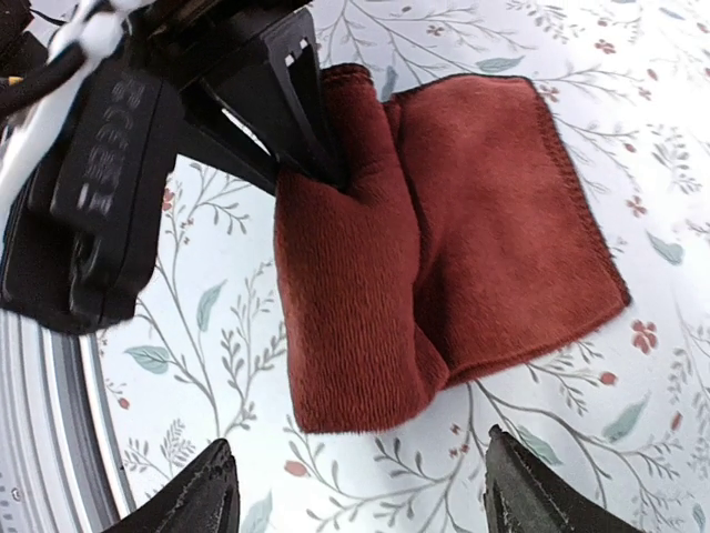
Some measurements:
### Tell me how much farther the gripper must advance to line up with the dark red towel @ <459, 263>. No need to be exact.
The gripper's remaining advance to be level with the dark red towel @ <459, 263> is 0.08 meters.

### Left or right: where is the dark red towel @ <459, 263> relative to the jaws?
To reach the dark red towel @ <459, 263>, the hand has to go right.

